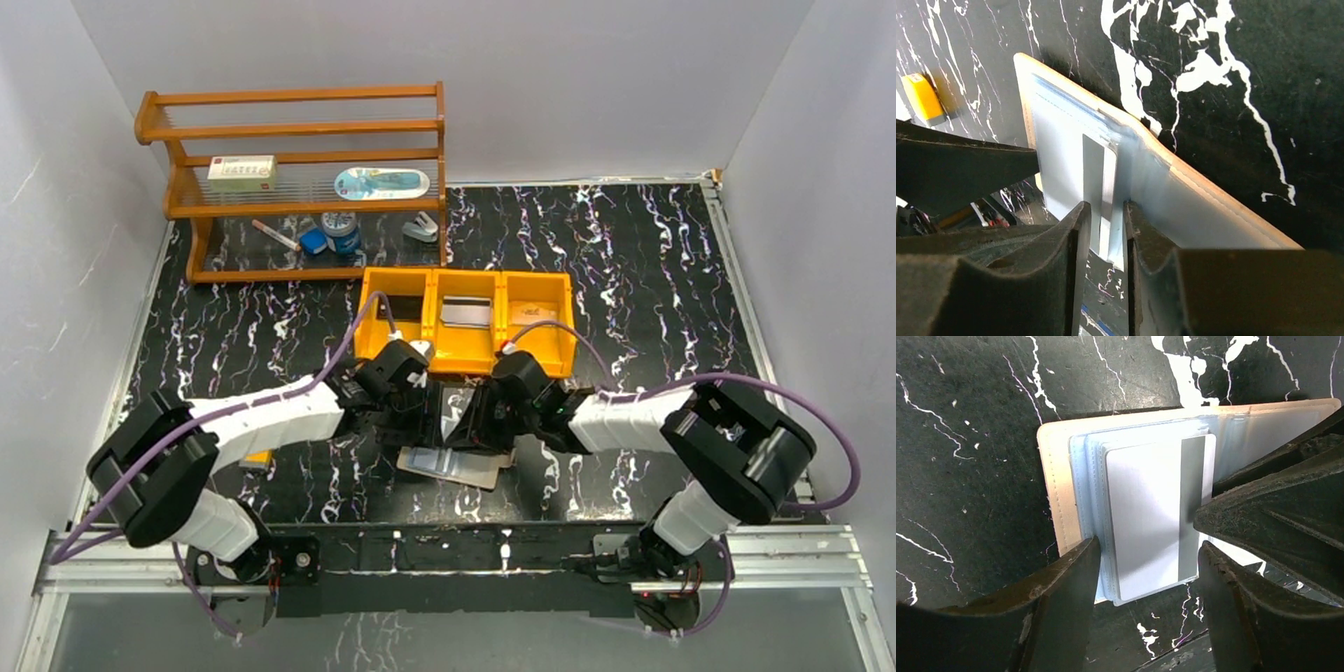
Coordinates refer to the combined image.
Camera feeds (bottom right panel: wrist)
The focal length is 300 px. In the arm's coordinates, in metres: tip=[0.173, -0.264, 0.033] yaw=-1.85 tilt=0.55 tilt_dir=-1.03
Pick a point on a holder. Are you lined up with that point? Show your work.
Holder: pixel (1052, 475)
Spot straight below the gripper: (1144, 539)
Error right in the image ≈ -0.037 m
Error up in the image ≈ 0.036 m
Image right, in the arm's axes = (cos(yaw), sin(yaw)) = (cos(-1.85), sin(-1.85)) = (-0.276, -0.961)
Image up, in the arm's axes = (-sin(yaw), cos(yaw)) = (0.961, -0.276)
Move = error right × image right + error up × image up = -0.037 × (-0.276, -0.961) + 0.036 × (0.961, -0.276) = (0.045, 0.026) m
Goal = tip + move = (0.173, -0.264) + (0.045, 0.026) = (0.218, -0.238) m
Distance to move = √(0.045² + 0.026²) = 0.052 m
Lined up (within 0.02 m)? 0.052 ≥ 0.02, so no
